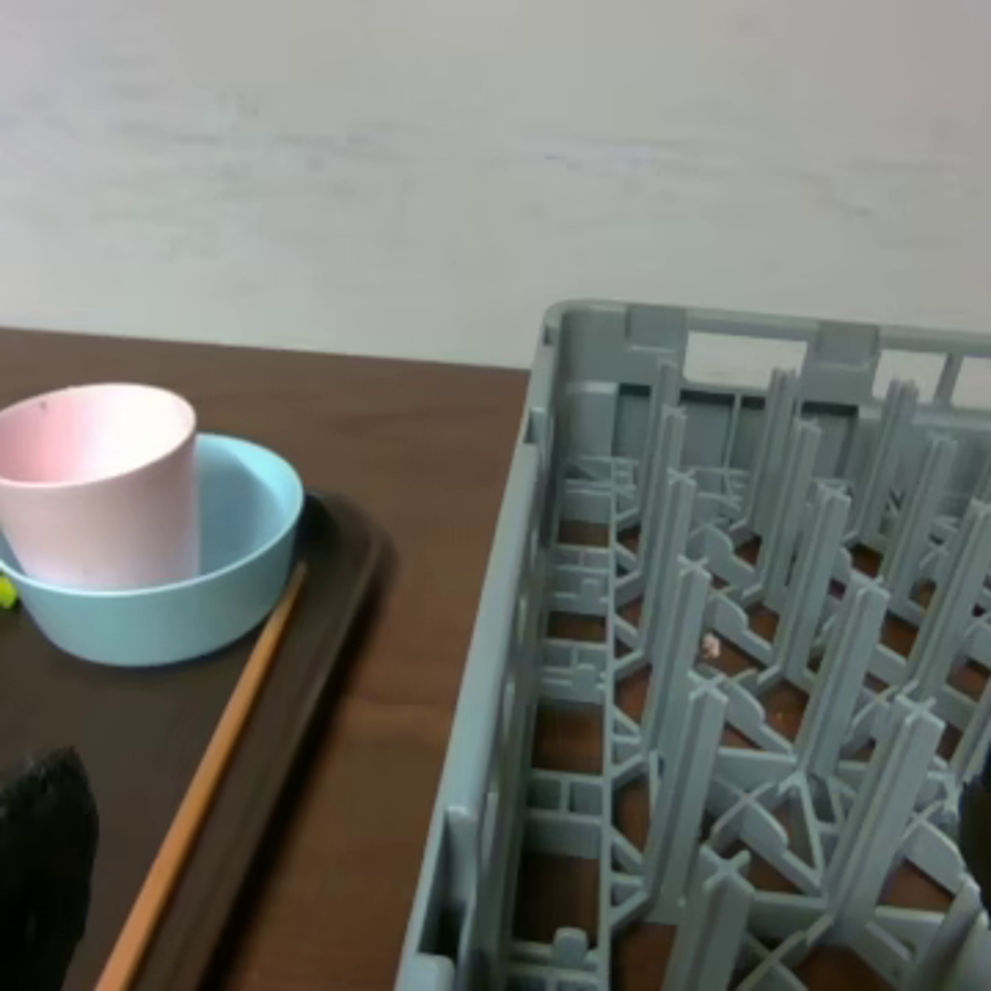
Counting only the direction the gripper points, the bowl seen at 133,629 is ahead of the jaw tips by 201 millimeters.
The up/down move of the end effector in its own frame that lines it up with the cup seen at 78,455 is 60 millimeters down.
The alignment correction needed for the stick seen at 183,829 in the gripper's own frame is 104 millimeters left and 140 millimeters down.
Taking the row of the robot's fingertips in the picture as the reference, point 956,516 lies above it.
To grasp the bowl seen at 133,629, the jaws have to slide left.
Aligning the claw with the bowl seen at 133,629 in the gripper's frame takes 140 millimeters left and 109 millimeters down.
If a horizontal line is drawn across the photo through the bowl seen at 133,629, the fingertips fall below it.
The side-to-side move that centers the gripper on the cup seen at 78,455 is 172 millimeters left.
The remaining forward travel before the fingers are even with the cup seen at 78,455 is 248 millimeters.
